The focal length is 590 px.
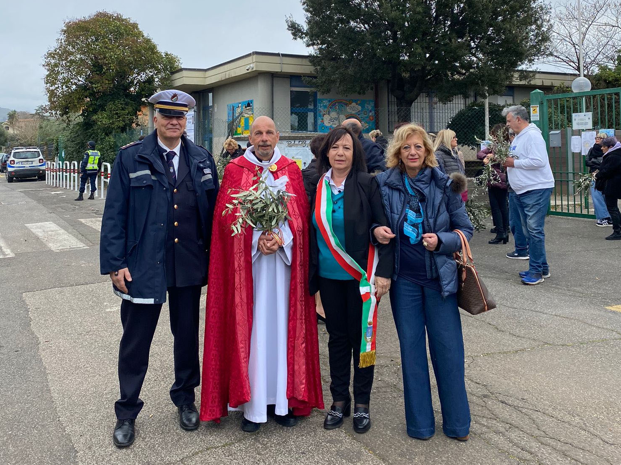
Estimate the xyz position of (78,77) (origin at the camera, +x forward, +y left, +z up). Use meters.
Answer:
(27.30, 10.79, 7.24)

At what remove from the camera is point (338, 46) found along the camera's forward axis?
22345mm

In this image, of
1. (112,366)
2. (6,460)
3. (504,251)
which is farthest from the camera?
(504,251)

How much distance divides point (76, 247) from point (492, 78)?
1699 centimetres

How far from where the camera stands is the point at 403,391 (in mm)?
4282

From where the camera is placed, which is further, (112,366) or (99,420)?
(112,366)

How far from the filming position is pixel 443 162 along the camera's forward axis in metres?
6.92

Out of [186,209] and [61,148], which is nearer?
[186,209]

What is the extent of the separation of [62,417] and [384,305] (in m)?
3.74

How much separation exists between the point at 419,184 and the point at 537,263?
14.3 feet

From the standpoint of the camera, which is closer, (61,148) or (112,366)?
(112,366)

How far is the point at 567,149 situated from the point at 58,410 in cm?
1108

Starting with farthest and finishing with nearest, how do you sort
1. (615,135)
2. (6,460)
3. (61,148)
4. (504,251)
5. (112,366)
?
(61,148) → (615,135) → (504,251) → (112,366) → (6,460)

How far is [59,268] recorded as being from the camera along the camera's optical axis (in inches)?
351

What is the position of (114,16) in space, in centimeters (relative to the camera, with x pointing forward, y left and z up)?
(2863, 956, 1055)

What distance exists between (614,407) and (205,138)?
26.0 meters

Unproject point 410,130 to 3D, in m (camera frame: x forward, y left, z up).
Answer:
(3.58, -0.61, 0.62)

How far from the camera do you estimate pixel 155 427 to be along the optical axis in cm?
381

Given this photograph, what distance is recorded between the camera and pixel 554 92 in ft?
88.0

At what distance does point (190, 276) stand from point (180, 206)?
0.45 m

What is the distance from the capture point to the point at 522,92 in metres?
31.0

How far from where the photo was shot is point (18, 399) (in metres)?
4.27

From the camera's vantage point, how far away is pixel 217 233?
12.2 ft
